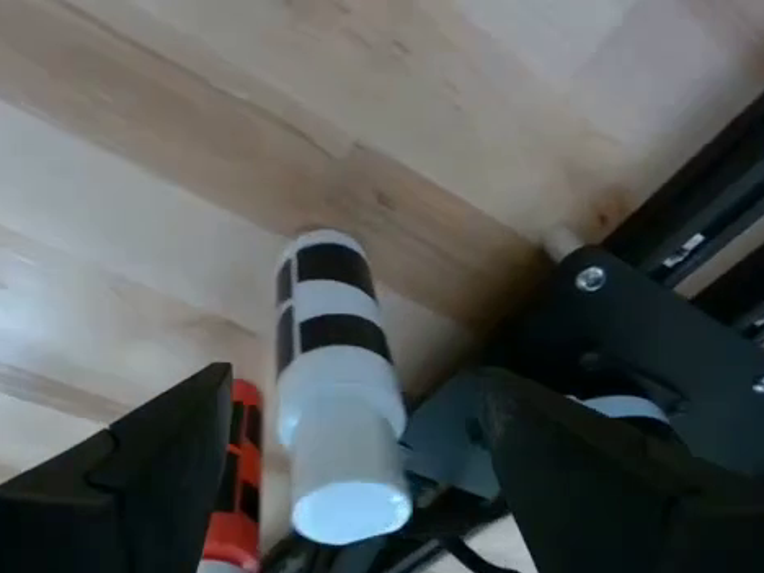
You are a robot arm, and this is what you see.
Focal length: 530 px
For a straight-on approach to the white cap at [353, 505], what lateral and vertical repositioning does the gripper need first in cm? Just the number. Positive means right and down.
(-0.1, 3.1)
